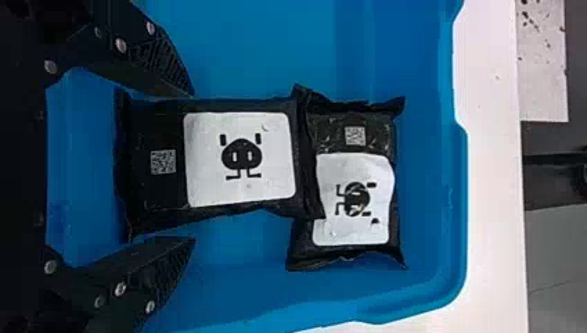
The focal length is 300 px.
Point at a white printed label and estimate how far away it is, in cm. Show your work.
Pixel: (377, 232)
Endpoints: (351, 245), (356, 153)
Apparent span = sqrt((356 - 351)^2 + (245 - 153)^2) = 92 px
True span ≈ 6.6 cm
Distance = focal length * true span / apparent span = 300 * 6.6 / 92 = 21.5 cm
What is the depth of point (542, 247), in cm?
151.0
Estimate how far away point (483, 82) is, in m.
0.325
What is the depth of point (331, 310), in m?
0.174
